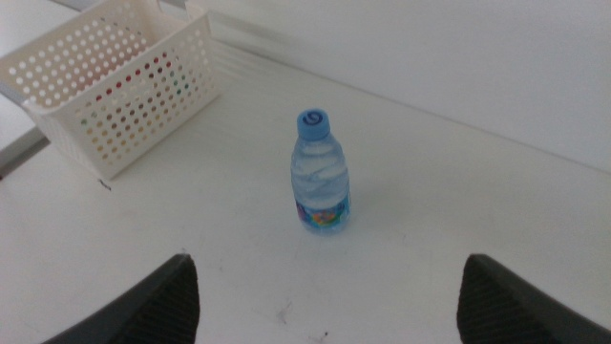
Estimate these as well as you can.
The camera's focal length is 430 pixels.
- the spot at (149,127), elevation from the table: 0.043 metres
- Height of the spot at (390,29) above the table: 0.121 metres
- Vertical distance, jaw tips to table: 0.343 metres
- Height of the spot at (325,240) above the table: 0.000 metres
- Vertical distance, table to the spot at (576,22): 0.191 metres
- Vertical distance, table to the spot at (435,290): 0.000 metres
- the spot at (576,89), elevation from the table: 0.113 metres
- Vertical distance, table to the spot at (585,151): 0.029 metres
